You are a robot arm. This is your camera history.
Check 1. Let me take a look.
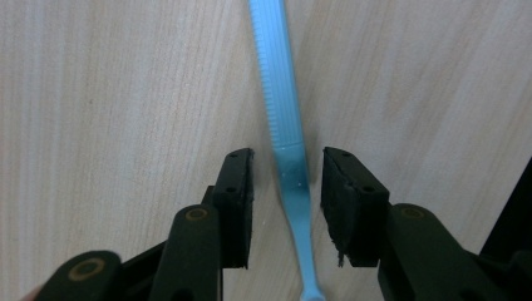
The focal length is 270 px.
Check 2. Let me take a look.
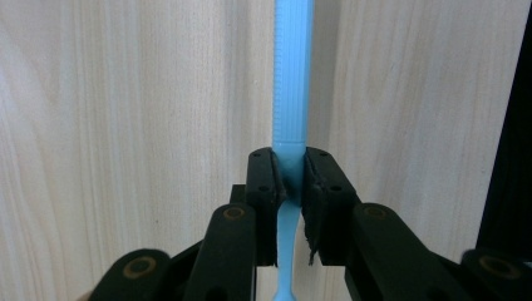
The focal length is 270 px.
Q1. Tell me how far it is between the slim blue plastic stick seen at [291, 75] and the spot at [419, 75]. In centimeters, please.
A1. 8.6 cm

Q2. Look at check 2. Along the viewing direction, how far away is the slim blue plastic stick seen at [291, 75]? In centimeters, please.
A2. 8.7 cm

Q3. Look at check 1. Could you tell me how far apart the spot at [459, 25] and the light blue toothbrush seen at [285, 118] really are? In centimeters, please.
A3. 7.6 cm

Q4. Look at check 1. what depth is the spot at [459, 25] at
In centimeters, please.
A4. 10.4 cm

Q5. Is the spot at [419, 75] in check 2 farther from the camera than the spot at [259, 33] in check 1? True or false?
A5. true

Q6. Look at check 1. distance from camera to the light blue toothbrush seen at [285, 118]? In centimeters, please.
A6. 10.7 cm

